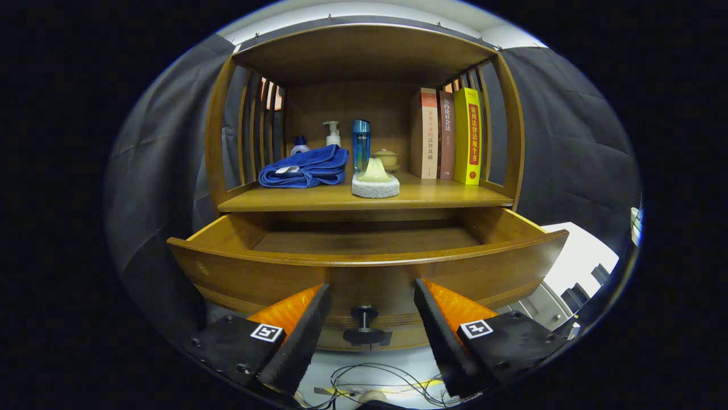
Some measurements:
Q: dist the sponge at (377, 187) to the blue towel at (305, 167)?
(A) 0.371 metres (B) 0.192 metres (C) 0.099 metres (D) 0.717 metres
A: B
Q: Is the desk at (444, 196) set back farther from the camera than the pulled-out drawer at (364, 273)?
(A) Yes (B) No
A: A
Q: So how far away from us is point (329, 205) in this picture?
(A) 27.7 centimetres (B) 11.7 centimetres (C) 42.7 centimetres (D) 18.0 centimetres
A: A
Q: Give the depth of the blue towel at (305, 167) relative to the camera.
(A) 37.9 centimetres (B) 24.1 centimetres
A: A
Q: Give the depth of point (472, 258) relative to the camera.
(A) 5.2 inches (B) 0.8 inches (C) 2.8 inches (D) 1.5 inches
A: A
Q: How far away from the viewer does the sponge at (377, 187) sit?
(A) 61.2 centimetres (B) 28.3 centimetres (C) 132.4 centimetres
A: B
